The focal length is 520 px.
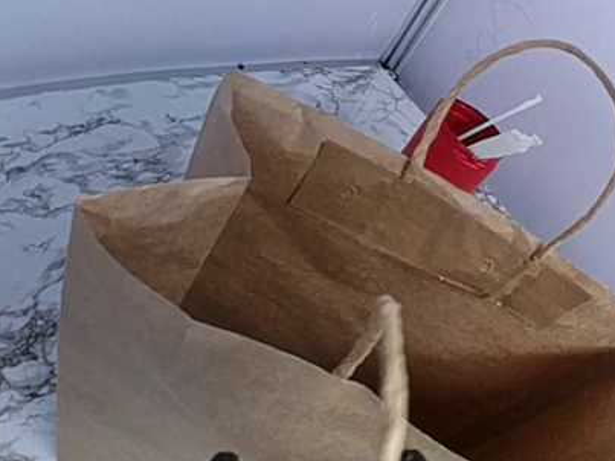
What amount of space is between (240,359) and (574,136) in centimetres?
78.4

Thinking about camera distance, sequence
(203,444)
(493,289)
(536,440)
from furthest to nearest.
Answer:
1. (536,440)
2. (493,289)
3. (203,444)

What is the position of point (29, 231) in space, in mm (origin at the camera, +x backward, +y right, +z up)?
(-449, -268, -3)

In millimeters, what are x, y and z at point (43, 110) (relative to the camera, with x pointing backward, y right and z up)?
(-542, -312, 138)

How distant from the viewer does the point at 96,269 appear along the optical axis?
14.3 centimetres

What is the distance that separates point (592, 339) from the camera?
24.2 cm

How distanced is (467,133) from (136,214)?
55.0cm

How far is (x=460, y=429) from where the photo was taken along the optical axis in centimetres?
33.4

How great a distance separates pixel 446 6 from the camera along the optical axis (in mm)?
869

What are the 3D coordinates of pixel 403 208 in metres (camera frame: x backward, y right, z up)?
(-0.227, 0.043, 0.010)

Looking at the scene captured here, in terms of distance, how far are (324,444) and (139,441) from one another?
0.362ft

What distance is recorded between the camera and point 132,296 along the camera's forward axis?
0.136 m

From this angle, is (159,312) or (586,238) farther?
(586,238)

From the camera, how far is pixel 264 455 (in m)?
0.162

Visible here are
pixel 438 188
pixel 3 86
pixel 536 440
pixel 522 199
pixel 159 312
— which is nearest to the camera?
pixel 159 312

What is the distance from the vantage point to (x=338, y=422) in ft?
0.468

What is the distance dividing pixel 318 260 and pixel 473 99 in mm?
732

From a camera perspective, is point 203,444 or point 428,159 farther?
point 428,159

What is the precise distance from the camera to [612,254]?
0.740 m

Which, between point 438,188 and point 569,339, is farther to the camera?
point 569,339

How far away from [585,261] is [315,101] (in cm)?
52.1

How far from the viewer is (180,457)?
0.203m

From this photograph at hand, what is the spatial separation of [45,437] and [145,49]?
0.503m
